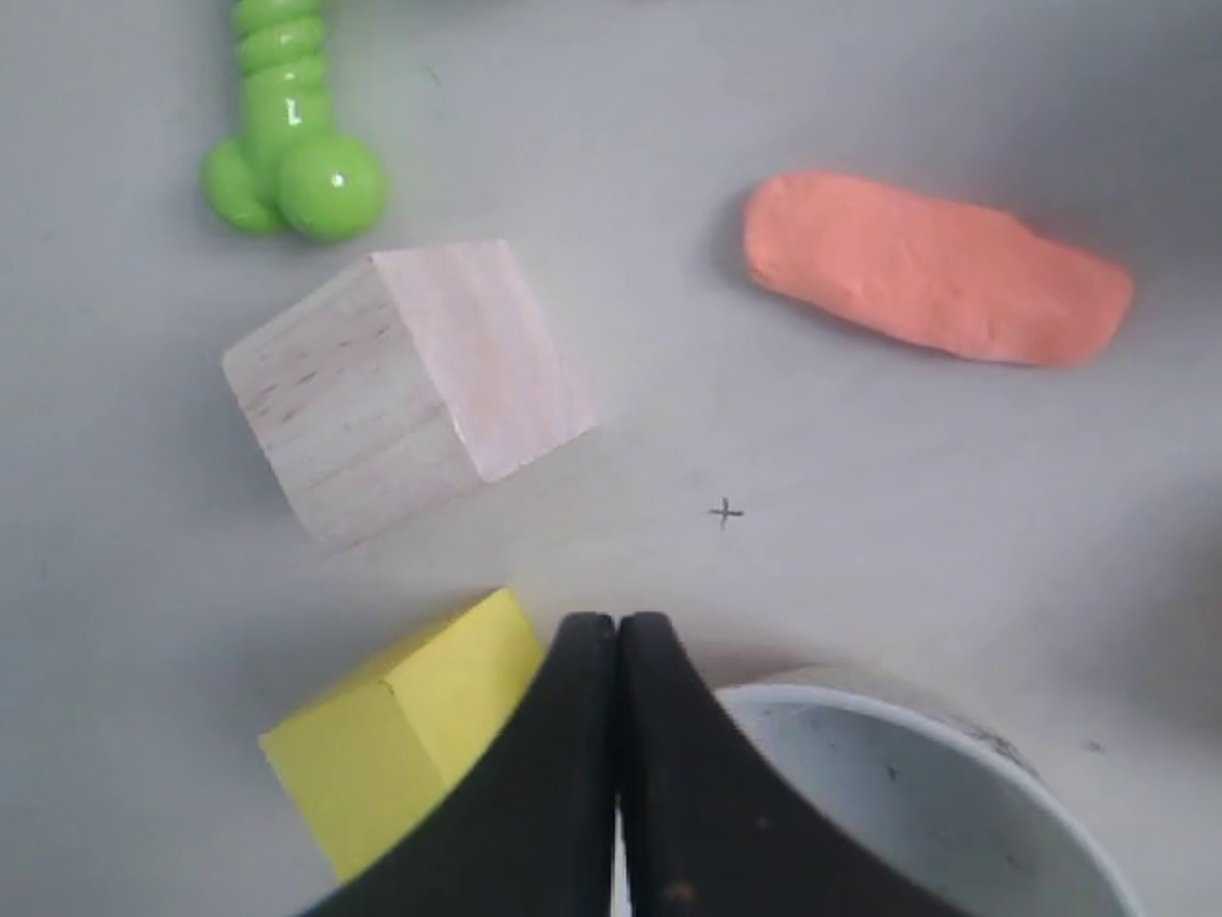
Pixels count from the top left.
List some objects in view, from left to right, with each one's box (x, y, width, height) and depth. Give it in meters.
green plastic toy: [202, 0, 186, 241], 0.262 m
white wooden block: [223, 241, 371, 307], 0.219 m
yellow block: [260, 590, 284, 291], 0.251 m
white bowl: [718, 684, 426, 233], 0.247 m
orange toy: [745, 170, 387, 197], 0.205 m

